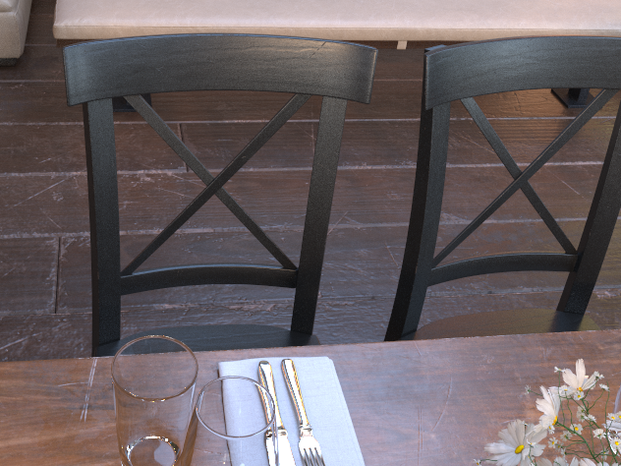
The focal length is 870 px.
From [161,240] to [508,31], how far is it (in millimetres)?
2055

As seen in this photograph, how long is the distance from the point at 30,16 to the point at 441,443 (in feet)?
10.3

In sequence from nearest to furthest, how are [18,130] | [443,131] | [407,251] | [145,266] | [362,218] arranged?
[443,131] → [407,251] → [145,266] → [362,218] → [18,130]

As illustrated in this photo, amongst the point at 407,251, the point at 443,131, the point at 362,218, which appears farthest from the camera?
the point at 362,218

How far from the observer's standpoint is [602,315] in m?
2.50

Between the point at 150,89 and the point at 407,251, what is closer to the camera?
the point at 150,89

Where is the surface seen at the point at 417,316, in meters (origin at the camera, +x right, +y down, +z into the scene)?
(0.19, 0.15, 1.65)

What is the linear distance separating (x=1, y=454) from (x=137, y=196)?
1.73 meters

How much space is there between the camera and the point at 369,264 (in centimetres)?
255

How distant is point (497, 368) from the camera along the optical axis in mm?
1224

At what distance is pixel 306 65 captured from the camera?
1.34 meters

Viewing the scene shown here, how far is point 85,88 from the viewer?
1.26 m

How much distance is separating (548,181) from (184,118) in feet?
4.23

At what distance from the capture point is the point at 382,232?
2.69 meters

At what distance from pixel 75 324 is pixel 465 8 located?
185 centimetres

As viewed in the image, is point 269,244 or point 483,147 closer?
point 269,244

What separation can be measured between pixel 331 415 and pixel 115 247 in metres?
0.51

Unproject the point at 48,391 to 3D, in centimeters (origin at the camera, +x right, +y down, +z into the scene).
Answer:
(-33, 20, 109)

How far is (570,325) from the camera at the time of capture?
174 cm

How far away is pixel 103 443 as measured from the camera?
1.04 metres

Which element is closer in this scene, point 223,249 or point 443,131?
point 443,131

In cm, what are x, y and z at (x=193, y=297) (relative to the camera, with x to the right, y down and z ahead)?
(-32, 17, 235)

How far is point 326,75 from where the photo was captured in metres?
1.35
